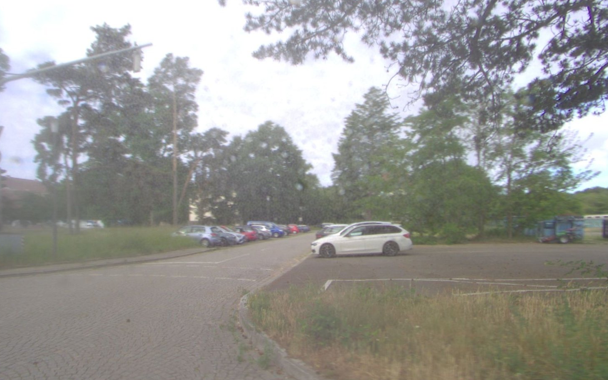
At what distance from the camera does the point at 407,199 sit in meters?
28.6

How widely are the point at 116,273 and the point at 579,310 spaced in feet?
37.5

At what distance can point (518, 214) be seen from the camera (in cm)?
2747

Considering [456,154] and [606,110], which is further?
[456,154]

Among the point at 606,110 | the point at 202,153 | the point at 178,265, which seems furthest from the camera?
the point at 202,153

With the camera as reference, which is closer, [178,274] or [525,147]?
[178,274]

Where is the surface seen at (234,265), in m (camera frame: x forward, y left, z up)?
(15.09, 2.63, -2.73)

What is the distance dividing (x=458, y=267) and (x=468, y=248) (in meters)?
9.68

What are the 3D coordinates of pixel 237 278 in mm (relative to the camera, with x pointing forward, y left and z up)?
(11472, 1925, -2455)

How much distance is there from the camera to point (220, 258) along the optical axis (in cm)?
1756

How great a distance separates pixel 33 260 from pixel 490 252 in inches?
736

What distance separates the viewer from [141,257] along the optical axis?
1731 cm

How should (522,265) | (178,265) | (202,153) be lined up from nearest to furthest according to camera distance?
(522,265), (178,265), (202,153)

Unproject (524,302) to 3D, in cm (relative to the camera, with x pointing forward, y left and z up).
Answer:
(673, -348, -173)

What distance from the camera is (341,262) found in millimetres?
15973

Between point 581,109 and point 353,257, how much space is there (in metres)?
10.1

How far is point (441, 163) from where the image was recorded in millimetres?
28518

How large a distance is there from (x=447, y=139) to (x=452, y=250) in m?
8.35

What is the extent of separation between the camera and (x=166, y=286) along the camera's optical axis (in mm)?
9544

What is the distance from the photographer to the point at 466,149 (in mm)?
26486

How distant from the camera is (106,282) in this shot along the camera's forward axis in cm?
998

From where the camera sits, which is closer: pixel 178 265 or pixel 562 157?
pixel 178 265

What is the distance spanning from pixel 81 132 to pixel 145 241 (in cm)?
1335
